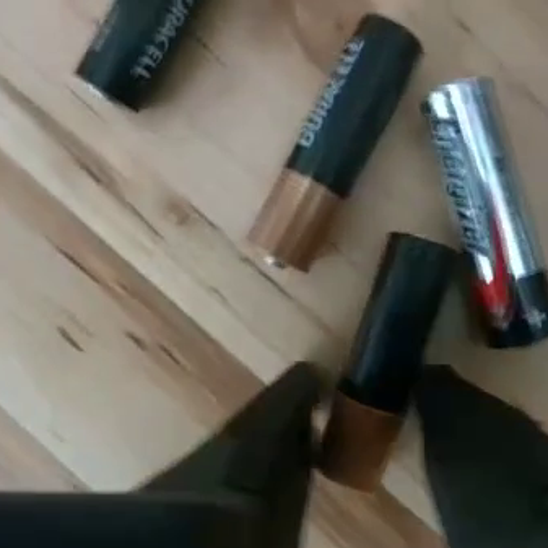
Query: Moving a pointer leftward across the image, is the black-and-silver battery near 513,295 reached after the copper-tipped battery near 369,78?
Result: no
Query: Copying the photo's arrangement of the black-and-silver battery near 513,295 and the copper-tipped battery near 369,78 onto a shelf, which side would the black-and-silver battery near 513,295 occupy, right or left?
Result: right
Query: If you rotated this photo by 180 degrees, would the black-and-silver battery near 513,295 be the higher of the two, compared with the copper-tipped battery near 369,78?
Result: yes
